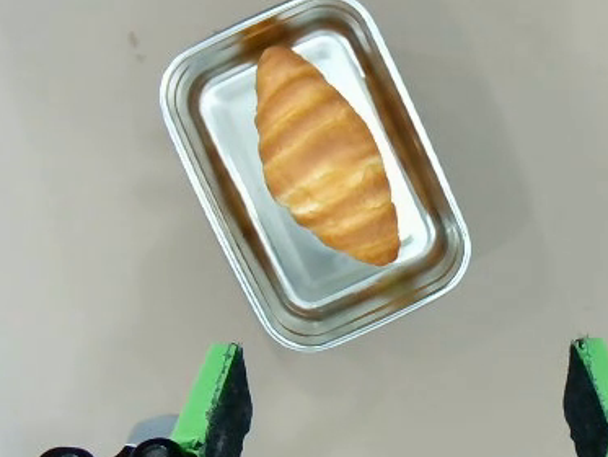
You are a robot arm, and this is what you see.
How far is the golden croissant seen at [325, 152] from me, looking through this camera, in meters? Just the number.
0.328

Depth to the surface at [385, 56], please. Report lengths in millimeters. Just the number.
344

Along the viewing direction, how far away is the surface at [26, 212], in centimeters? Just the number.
38.5

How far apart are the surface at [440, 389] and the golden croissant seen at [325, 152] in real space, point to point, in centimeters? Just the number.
18.6

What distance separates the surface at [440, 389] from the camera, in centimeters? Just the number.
39.2

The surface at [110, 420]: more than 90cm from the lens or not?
no

